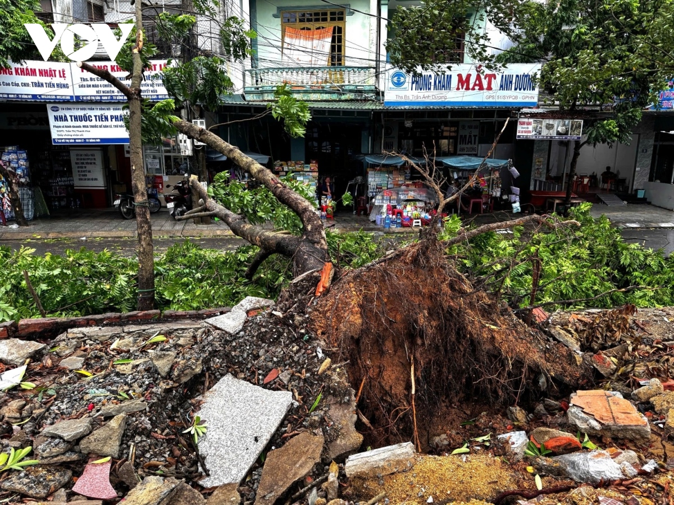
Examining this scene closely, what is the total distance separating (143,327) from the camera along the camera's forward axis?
191 inches

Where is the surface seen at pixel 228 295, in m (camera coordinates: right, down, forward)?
(-1.42, 0.57, 6.17)

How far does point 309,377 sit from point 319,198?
12.9 metres

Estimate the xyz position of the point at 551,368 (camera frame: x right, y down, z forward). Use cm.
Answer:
(192, 104, 423)

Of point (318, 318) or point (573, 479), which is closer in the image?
point (573, 479)

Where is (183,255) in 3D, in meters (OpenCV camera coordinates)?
(-2.48, 0.05, 7.60)

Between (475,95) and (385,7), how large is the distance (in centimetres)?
451

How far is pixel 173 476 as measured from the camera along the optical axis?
305 centimetres

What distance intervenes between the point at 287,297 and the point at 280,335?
0.52 meters

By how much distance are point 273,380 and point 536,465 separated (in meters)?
1.96

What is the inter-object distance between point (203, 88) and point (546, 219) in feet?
16.3

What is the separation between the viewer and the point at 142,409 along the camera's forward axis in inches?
132

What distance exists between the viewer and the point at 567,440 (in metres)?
3.31

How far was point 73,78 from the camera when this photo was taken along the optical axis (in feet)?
44.9

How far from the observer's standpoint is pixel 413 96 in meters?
13.9

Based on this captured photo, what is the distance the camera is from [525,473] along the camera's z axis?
3111mm

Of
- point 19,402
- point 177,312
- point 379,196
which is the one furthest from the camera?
point 379,196

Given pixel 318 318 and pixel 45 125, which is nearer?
pixel 318 318

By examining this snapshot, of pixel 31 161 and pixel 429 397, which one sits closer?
pixel 429 397

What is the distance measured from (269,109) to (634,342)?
197 inches

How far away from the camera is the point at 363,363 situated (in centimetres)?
395

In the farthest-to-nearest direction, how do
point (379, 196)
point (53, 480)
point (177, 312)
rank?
point (379, 196) > point (177, 312) > point (53, 480)

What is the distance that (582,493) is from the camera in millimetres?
2748
